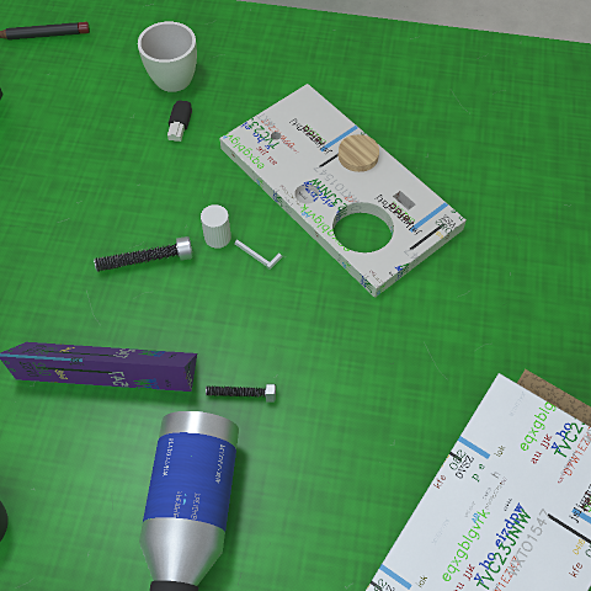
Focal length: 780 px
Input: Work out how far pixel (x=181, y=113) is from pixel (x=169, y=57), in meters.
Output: 0.07
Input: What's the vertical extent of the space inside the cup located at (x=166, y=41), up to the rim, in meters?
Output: 0.04
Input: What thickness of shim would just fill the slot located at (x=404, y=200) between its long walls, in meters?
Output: 0.01
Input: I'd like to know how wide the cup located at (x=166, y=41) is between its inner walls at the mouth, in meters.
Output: 0.05
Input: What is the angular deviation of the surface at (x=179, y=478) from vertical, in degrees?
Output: 82
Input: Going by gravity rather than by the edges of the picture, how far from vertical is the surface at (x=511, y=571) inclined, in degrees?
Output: 74
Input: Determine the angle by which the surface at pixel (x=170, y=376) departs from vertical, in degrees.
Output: 0
